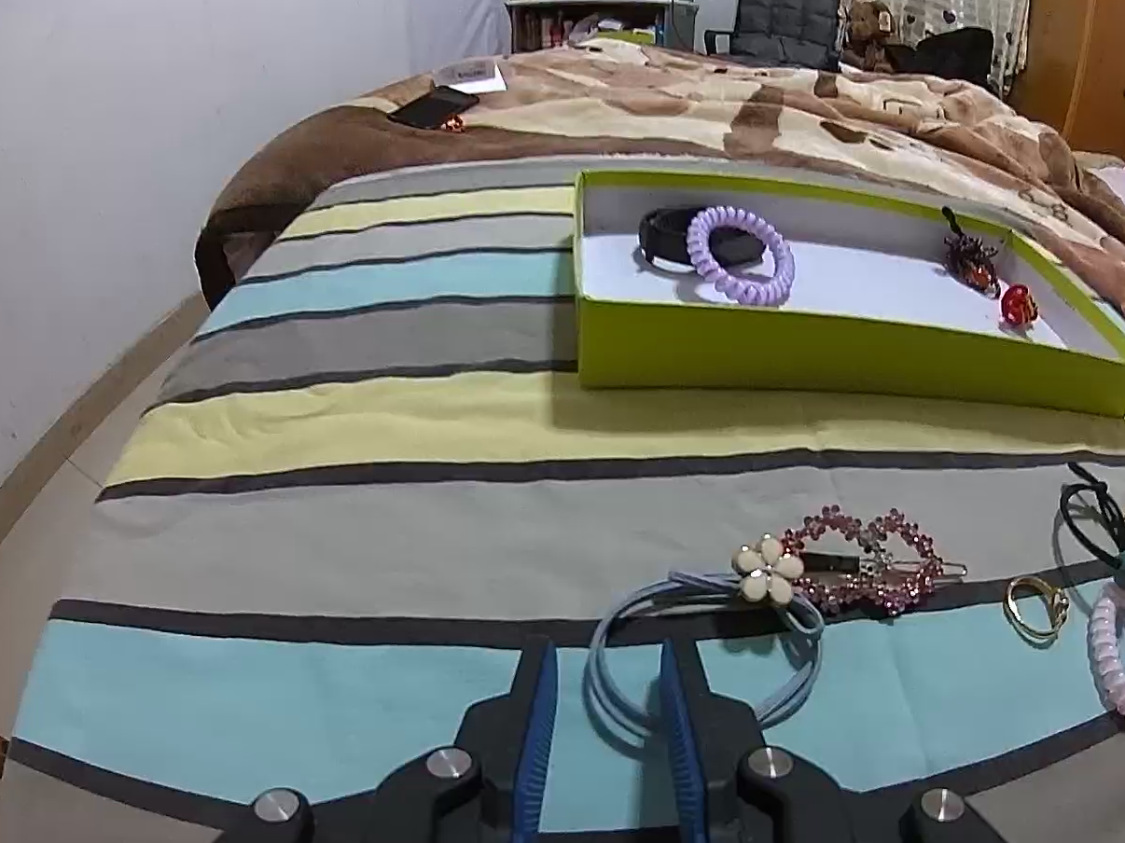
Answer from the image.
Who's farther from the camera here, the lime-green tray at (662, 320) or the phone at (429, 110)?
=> the phone
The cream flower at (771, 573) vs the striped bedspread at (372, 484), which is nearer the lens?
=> the cream flower
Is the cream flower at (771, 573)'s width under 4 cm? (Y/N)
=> Y
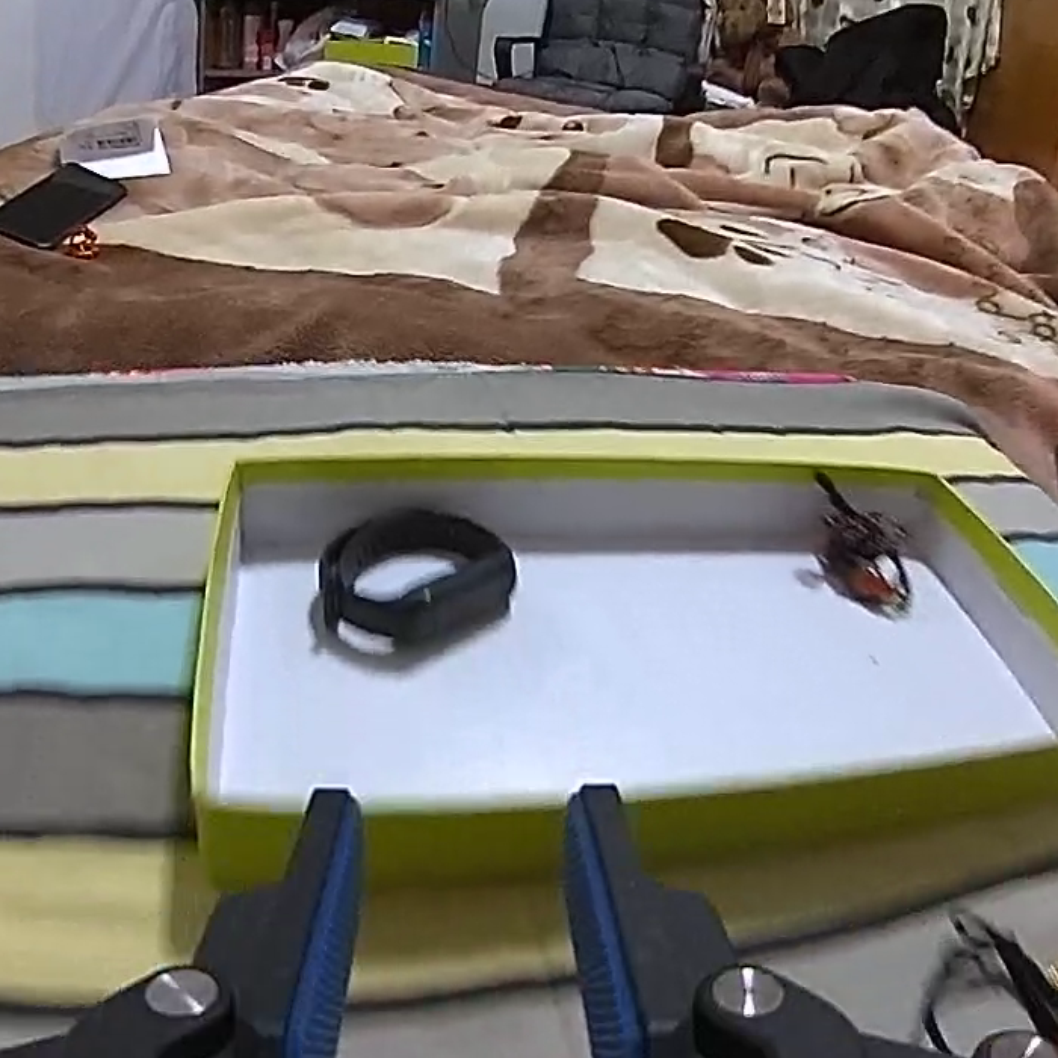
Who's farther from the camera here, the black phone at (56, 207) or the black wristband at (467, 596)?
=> the black phone
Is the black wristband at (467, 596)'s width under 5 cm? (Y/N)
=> N
